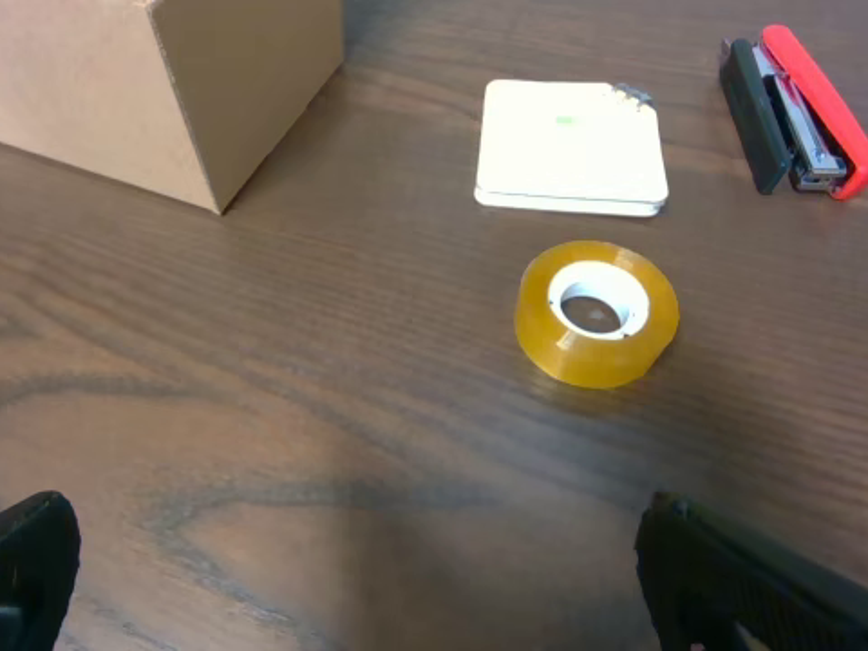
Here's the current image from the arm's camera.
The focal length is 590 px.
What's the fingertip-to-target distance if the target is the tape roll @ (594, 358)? 13.9 cm
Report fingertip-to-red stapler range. 28.0 cm
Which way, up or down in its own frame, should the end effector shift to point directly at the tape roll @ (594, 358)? down
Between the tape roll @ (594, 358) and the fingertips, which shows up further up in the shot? the tape roll @ (594, 358)
